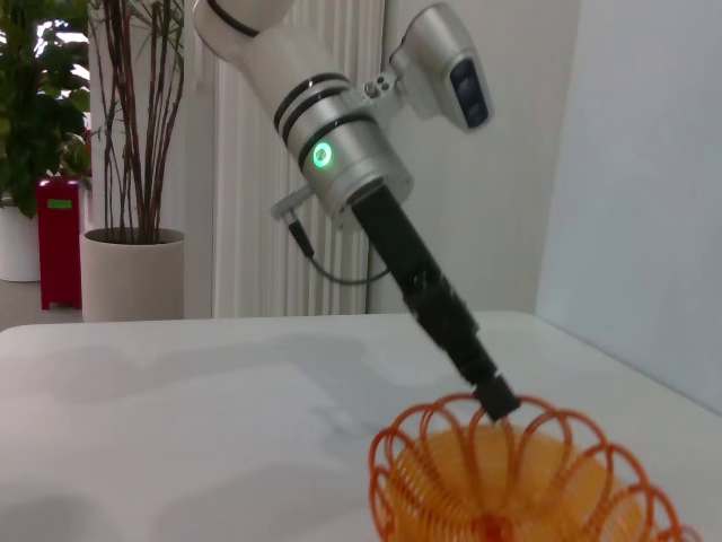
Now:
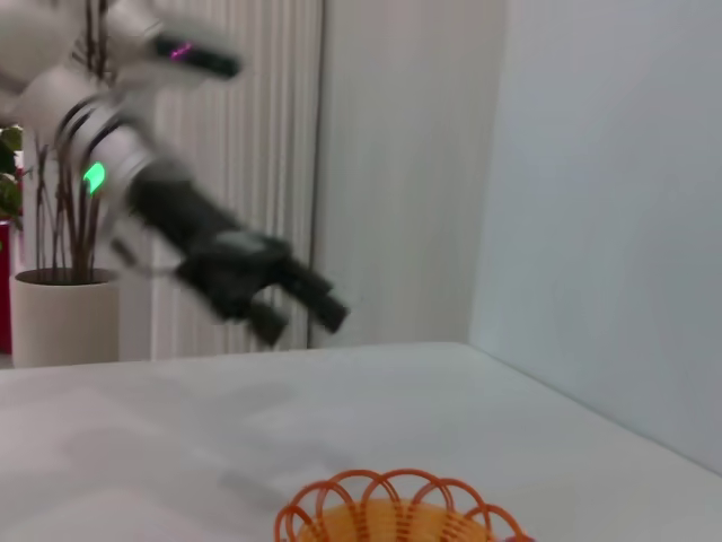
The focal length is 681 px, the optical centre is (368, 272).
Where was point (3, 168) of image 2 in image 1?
[73, 129]
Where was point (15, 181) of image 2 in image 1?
[83, 141]
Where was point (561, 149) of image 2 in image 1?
[644, 110]
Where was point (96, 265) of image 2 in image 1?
[162, 226]
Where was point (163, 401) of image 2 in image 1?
[229, 360]
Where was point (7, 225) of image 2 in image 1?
[76, 184]
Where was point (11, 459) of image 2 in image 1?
[85, 412]
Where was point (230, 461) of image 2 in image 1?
[296, 422]
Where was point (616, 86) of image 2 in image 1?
[709, 42]
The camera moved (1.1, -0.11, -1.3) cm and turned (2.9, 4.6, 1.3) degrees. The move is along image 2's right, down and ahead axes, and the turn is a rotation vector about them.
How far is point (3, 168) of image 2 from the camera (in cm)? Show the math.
Match in image 1: (73, 129)
Lens distortion: small
Without the rotation = (73, 129) rotated by (-2.9, -4.6, -1.3) degrees = (6, 167)
Disparity in x = 6 - 3 = 3 px, too small to triangulate
Depth by eye ~ 244.3 cm
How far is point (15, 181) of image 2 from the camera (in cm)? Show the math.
Match in image 1: (83, 141)
Lens distortion: small
Without the rotation = (83, 141) rotated by (-2.9, -4.6, -1.3) degrees = (16, 179)
Disparity in y = 179 - 181 = -2 px, too small to triangulate
Depth by eye ~ 247.2 cm
